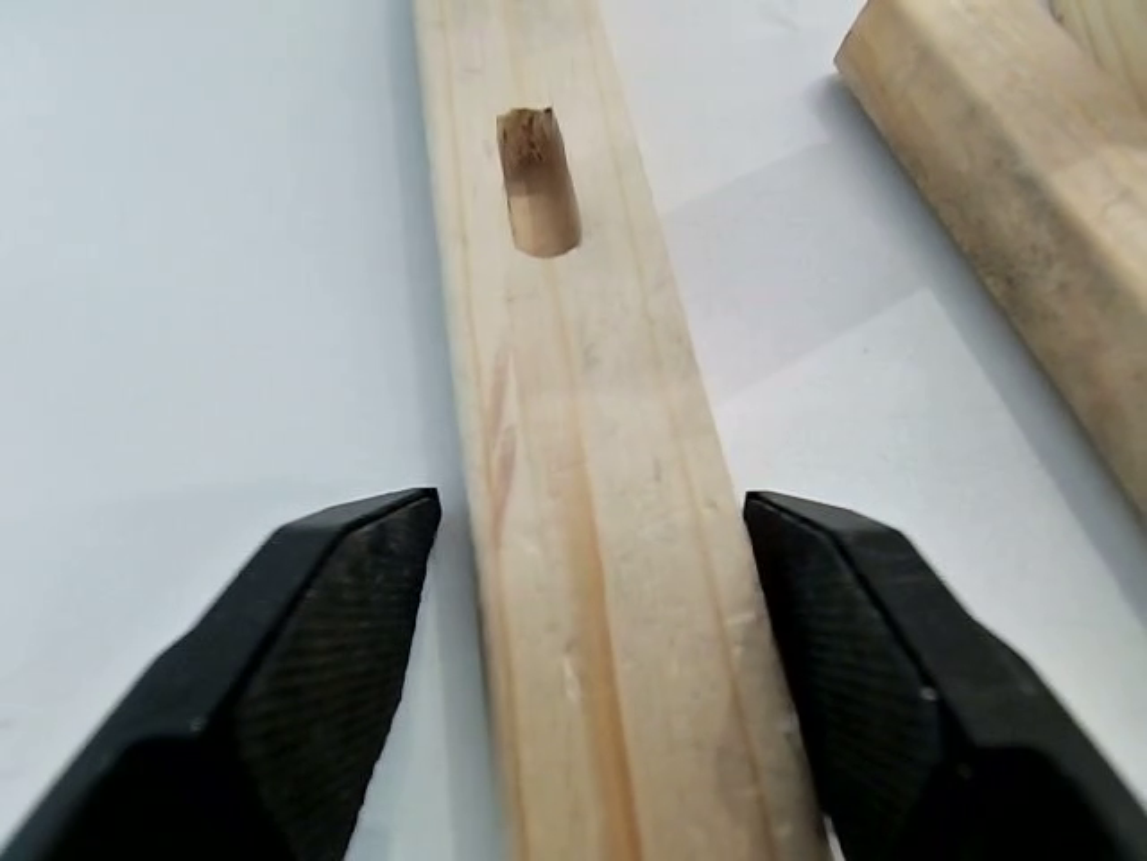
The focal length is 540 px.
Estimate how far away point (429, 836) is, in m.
0.083
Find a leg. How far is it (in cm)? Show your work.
Position in the image: (569, 393)
Endpoints: (464, 455), (712, 416)
Span in the image = √((712 − 464)² + (455 − 416)²) = 251 px
Actual span ≈ 4.0 cm
Distance from the camera = focal length × actual span ÷ span in the image = 540 × 4.0 ÷ 251 = 8.6 cm
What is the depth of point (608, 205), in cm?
10.1
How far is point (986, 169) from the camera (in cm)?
11.5
